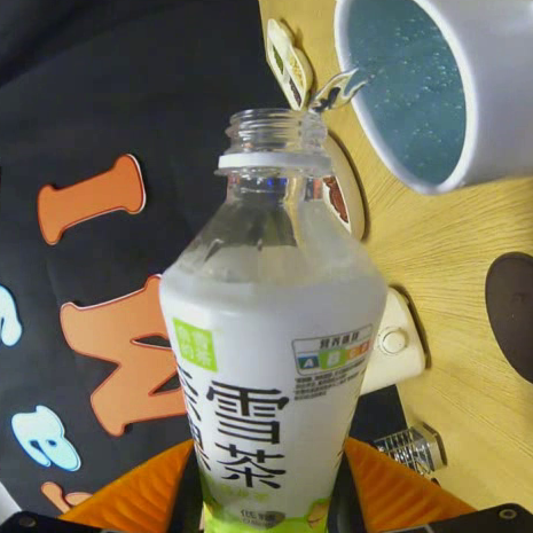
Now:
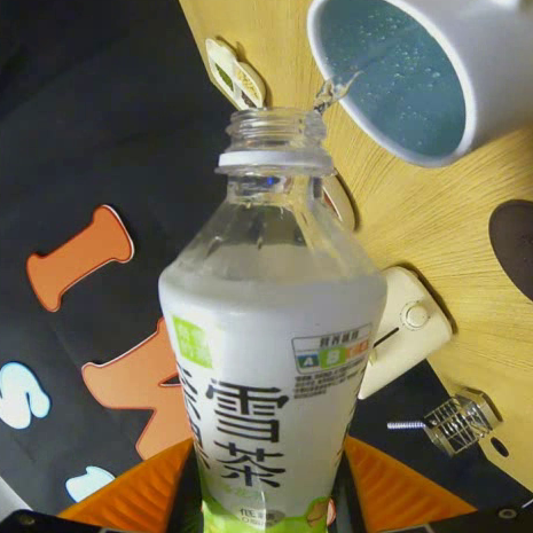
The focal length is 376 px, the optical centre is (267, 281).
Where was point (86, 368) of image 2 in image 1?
[66, 307]
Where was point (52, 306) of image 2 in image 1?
[51, 239]
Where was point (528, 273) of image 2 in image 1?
[512, 331]
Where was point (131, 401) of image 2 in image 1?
[99, 351]
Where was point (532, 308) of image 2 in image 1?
[505, 367]
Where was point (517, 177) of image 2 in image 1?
[529, 229]
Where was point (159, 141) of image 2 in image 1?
[203, 106]
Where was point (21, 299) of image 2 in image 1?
[24, 226]
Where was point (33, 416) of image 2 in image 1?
[1, 342]
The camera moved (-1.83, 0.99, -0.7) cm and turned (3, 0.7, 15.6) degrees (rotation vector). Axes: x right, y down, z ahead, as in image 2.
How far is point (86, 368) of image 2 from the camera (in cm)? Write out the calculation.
Same point in image 1: (66, 307)
Lens distortion: too large to triangulate
Estimated depth: about 75.6 cm
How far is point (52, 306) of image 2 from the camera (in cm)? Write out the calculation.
Same point in image 1: (51, 239)
Lens distortion: too large to triangulate
Estimated depth: about 77.4 cm
